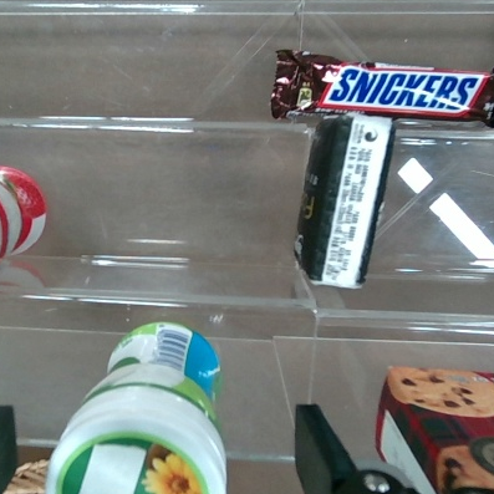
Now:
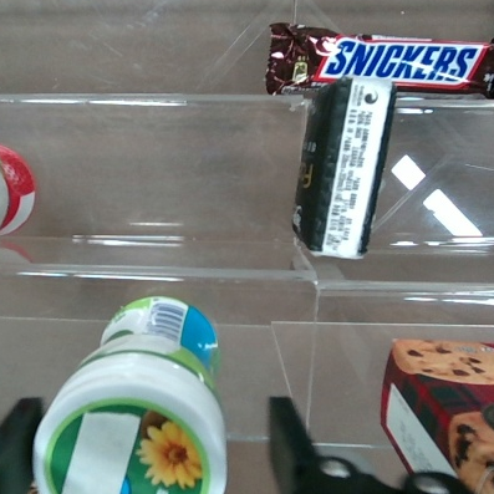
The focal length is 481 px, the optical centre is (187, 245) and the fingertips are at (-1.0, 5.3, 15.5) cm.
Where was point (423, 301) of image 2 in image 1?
[419, 330]
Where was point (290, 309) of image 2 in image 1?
[291, 333]
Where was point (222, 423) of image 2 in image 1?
[222, 453]
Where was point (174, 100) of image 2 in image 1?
[182, 126]
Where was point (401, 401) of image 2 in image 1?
[394, 428]
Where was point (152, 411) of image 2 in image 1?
[157, 444]
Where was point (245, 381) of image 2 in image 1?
[246, 403]
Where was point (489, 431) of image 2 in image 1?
[474, 466]
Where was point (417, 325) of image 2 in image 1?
[413, 342]
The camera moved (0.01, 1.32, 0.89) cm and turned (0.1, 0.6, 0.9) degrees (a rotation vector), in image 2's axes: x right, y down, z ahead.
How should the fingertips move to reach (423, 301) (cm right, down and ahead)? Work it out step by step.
In image 1: (419, 330)
Lens distortion: small
Corrected for the turn = (419, 330) rotated by (-0.1, -0.6, -0.9) degrees = (414, 327)
Shift in y = 327 - 301 = 26 px
Pixels from centre = 327 - 245 = 82 px
Depth = (focal length * move down - pixels from centre * move ahead) / shift = (481 * 1.32 - 82 * 0.89) / 26 = (634.92 - 72.98) / 26 = 561.94 / 26 = 21.6 cm
Right of the camera = (x - centre x) * depth / focal length = (423 - 187) * 21.6 / 481 = 10.6 cm
Down from the camera = (y - centre y) * depth / focal length = (301 - 245) * 21.6 / 481 = 2.5 cm
From the fingertips = (right, down, depth) - fingertips = (10.6, 2.5, 21.6) - (-1.0, 5.3, 15.5) = (11.6, -2.8, 6.1) cm
Would closing now pinch that exact spot? no
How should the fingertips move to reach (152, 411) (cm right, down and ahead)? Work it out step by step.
In image 1: (157, 444)
Lens distortion: small
Corrected for the turn = (157, 444) rotated by (-0.1, -0.6, -0.9) degrees = (155, 446)
Shift in y = 446 - 411 = 35 px
Pixels from centre = 446 - 245 = 201 px
Depth = (focal length * move down - pixels from centre * move ahead) / shift = (481 * 1.32 - 201 * 0.89) / 35 = (634.92 - 178.89) / 35 = 456.03 / 35 = 13.0 cm
Right of the camera = (x - centre x) * depth / focal length = (152 - 187) * 13.0 / 481 = -0.9 cm
Down from the camera = (y - centre y) * depth / focal length = (411 - 245) * 13.0 / 481 = 4.5 cm
From the fingertips = (right, down, depth) - fingertips = (-0.9, 4.5, 13.0) - (-1.0, 5.3, 15.5) = (0.1, -0.8, -2.5) cm
Would closing now pinch that exact spot? maybe
